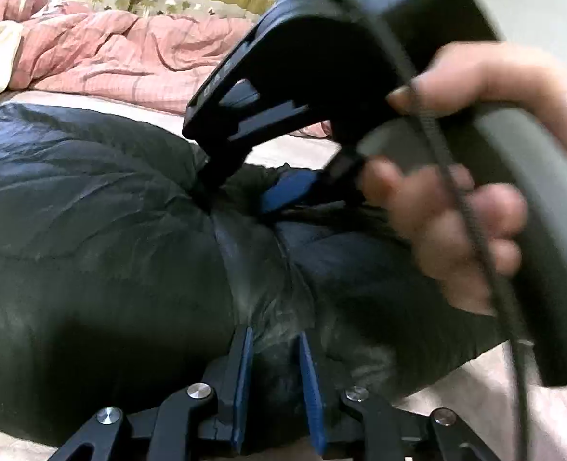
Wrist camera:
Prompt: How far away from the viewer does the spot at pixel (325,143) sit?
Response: 62.2 centimetres

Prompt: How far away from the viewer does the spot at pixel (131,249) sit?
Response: 9.3 centimetres

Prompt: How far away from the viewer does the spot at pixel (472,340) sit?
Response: 14.5 centimetres

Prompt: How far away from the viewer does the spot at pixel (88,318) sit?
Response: 7.1 centimetres

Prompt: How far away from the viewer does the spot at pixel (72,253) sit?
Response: 7.8 centimetres

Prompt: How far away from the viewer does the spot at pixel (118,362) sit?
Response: 7.3 centimetres

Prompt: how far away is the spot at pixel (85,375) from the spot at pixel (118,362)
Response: 1.2 centimetres

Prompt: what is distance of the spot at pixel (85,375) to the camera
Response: 6.5 centimetres

